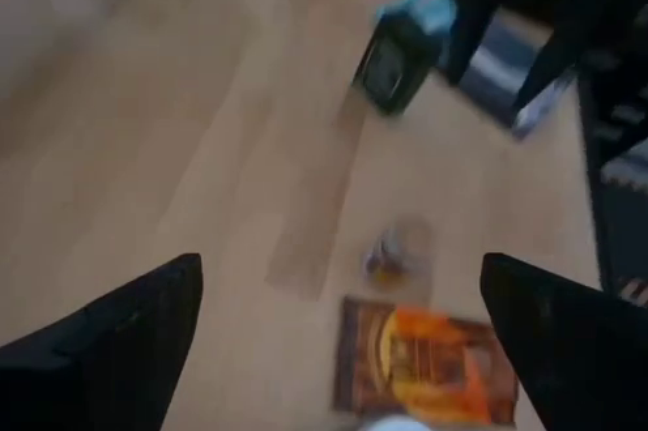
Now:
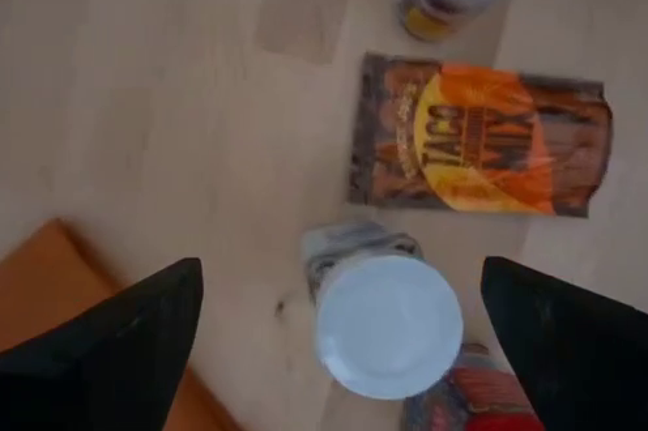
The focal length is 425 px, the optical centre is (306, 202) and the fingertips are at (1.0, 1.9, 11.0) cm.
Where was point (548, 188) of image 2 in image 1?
[482, 402]
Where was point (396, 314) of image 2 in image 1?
out of view
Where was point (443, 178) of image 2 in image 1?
[406, 391]
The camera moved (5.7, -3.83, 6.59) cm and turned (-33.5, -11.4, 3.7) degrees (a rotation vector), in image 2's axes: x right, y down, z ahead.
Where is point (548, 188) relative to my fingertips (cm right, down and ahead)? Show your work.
Match in image 1: (482, 402)
Lens distortion: small
Corrected for the turn = (482, 402) rotated by (33.5, 11.4, -3.7) degrees = (577, 131)
Disparity in y = 131 - 188 = -57 px
Pixels from centre = 131 - 202 = -71 px
Depth = (focal length × move down - pixels from centre × move ahead) / disparity = (425 × (-3.83) - (-71) × 6.59) / (-57) = (-1627.75 - (-467.89)) / (-57) = -1159.86 / (-57) = 20.3 cm
Right of the camera = (x - centre x) × depth / focal length = (548 - 306) × 20.3 / 425 = 11.6 cm
Down from the camera = (y - centre y) × depth / focal length = (188 - 202) × 20.3 / 425 = -0.7 cm
From the fingertips = (right, down, depth) - fingertips = (11.6, -0.7, 20.3) - (1.0, 1.9, 11.0) = (10.6, -2.6, 9.3) cm
Is that point where the fingertips would close? no
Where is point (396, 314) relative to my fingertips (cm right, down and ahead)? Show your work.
Match in image 1: out of view, so can't triangulate
Depth ≈ 12.5 cm
Right of the camera = (x - centre x) × depth / focal length = (396 - 306) × 12.5 / 425 = 2.6 cm
Down from the camera = (y - centre y) × depth / focal length = (314 - 202) × 12.5 / 425 = 3.3 cm
From the fingertips = (right, down, depth) - fingertips = (2.6, 3.3, 12.5) - (1.0, 1.9, 11.0) = (1.6, 1.4, 1.5) cm
Is that point where the fingertips would close? no
